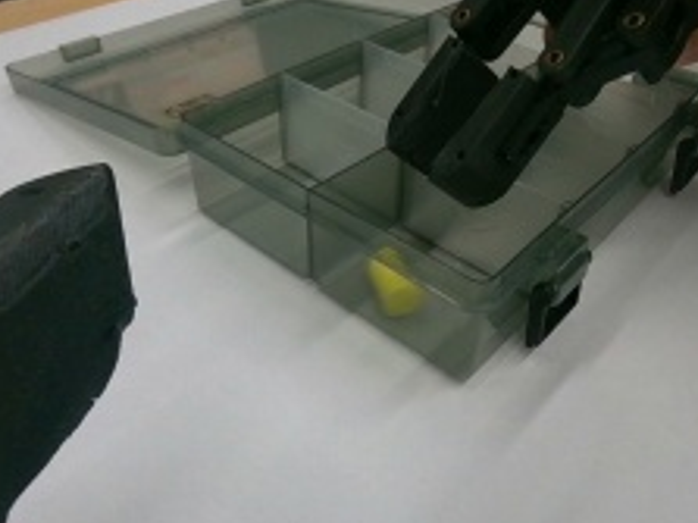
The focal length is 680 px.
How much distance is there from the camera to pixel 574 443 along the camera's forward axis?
0.189m

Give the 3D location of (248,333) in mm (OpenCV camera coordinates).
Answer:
(-31, 22, 220)

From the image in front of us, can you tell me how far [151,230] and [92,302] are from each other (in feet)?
0.592

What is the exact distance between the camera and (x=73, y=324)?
80mm

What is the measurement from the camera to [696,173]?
0.296 meters

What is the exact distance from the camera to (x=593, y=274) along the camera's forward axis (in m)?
0.244

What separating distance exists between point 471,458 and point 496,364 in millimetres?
35

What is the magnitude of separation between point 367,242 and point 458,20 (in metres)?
0.079

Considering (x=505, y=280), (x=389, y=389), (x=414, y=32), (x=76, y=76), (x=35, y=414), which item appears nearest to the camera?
(x=35, y=414)

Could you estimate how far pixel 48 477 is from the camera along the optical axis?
182mm

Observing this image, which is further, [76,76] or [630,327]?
[76,76]

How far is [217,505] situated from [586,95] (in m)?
0.145

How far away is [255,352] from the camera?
0.702ft

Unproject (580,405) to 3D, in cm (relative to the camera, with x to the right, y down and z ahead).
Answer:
(6.9, 4.2, 19.9)

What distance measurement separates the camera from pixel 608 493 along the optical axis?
17.7 centimetres

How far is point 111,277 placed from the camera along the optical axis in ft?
0.284

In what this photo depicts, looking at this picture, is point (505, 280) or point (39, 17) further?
point (39, 17)

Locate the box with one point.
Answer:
[442, 242]
